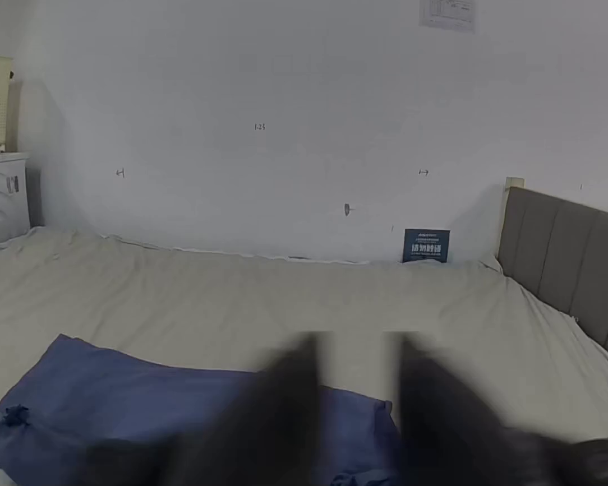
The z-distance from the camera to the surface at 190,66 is 1.065 m.
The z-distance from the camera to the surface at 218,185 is 1.184 m.
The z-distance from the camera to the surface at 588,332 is 0.485 m.
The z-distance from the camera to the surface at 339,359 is 0.587 m.
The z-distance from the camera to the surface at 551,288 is 0.649 m.
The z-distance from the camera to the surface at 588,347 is 0.443 m.
